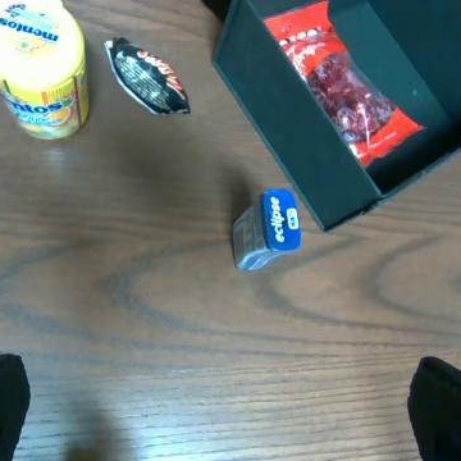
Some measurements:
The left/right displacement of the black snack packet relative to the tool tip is 56 millimetres to the left.
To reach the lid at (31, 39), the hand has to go left.
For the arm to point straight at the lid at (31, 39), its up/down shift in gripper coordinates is 67 millimetres up.
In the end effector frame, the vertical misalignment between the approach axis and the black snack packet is 38 millimetres up.
